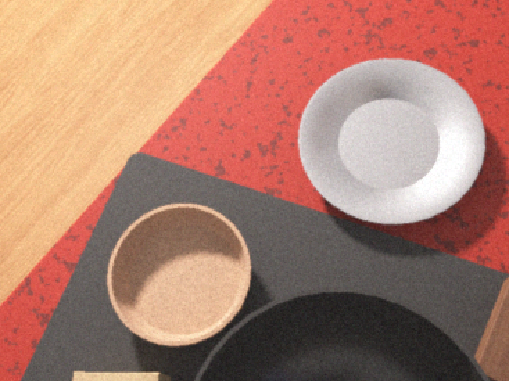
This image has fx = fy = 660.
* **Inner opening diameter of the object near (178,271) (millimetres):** 100 millimetres
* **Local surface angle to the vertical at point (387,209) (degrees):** 76°
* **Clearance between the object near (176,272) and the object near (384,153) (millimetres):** 69 millimetres
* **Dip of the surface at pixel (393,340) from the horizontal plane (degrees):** 54°
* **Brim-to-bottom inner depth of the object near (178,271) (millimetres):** 20 millimetres
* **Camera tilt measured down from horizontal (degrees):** 68°
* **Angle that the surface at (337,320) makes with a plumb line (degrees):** 33°
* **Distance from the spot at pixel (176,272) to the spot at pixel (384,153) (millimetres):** 186 millimetres
